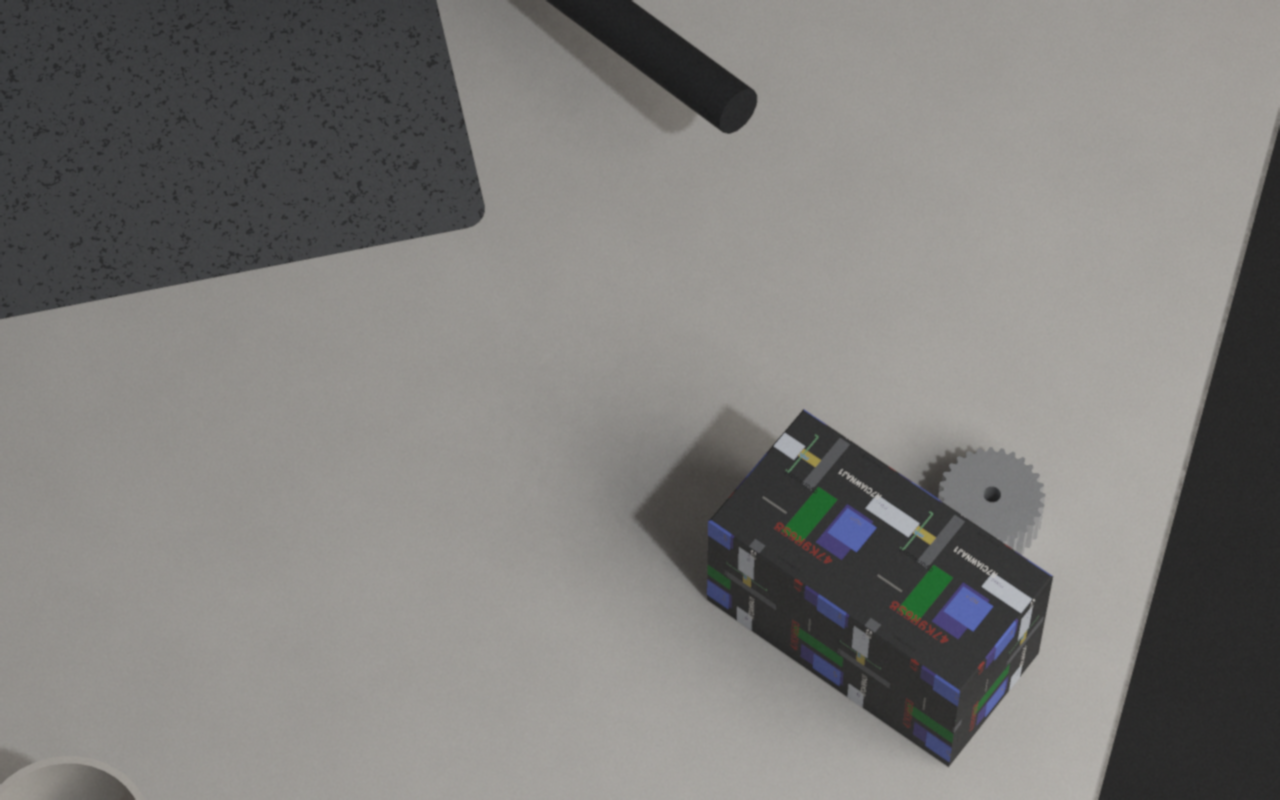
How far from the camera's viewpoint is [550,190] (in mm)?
1769

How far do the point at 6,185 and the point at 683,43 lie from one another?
30.0 cm

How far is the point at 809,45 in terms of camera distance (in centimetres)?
180.2

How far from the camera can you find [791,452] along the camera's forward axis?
1625mm

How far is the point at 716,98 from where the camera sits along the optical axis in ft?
5.59

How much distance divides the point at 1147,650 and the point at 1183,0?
76.6 centimetres

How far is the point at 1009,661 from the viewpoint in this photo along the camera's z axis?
1.62 meters

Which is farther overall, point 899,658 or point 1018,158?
point 1018,158

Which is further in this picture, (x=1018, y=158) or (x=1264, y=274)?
(x=1264, y=274)

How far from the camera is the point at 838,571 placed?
1.60 metres

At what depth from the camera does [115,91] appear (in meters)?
1.79

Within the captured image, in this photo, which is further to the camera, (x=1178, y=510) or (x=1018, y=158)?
(x=1178, y=510)

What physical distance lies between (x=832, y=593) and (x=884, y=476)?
55 mm

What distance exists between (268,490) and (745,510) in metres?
0.21

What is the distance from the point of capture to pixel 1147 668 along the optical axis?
249.4 cm

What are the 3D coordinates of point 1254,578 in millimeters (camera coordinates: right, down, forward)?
(376, 109, 2521)

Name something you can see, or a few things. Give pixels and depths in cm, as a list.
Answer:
- gear (996, 495): 168.3 cm

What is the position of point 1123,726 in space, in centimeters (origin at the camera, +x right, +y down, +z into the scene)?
(29.0, 19.6, 247.7)
